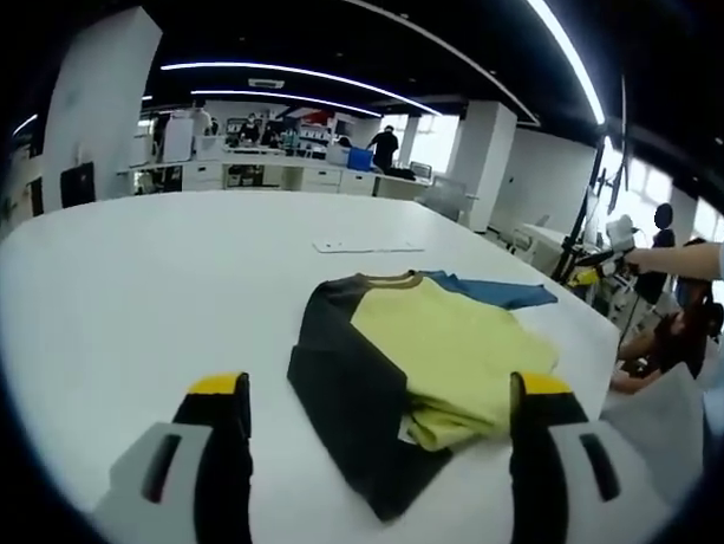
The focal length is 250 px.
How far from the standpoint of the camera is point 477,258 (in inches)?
27.37

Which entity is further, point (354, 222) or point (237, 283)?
point (354, 222)

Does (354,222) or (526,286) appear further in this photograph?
(354,222)

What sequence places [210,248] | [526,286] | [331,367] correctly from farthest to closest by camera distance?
[526,286]
[210,248]
[331,367]

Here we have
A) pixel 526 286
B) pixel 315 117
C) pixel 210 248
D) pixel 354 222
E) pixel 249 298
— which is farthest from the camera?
pixel 315 117

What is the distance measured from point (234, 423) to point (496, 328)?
1.358ft

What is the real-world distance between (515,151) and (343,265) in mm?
5331

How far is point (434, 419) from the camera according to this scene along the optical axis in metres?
0.197

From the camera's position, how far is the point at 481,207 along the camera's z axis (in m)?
4.051

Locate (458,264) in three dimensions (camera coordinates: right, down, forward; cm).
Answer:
(25.5, -2.0, 62.2)

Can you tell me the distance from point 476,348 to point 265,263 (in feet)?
1.271

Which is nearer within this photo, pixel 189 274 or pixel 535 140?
pixel 189 274

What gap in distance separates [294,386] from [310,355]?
41mm

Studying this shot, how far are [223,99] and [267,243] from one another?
642.8 cm

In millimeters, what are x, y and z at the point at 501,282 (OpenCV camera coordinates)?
(359, 26, 572)

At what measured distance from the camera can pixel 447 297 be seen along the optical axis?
17.25 inches

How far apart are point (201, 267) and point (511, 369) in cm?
52.5

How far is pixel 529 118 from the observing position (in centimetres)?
331.0

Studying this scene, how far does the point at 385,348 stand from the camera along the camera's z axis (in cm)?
29.2

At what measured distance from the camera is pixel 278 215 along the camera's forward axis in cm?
70.4

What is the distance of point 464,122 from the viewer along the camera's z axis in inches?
149.90

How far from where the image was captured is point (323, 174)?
2.314 metres

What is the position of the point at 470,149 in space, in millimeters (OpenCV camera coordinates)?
(1944, -2229, 3821)
